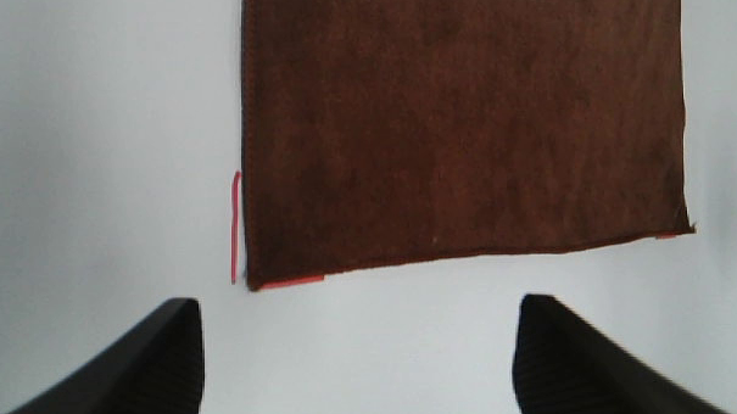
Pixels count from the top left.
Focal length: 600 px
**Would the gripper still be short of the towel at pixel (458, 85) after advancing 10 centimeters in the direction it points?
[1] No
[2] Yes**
2

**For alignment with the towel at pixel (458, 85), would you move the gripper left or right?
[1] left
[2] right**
2

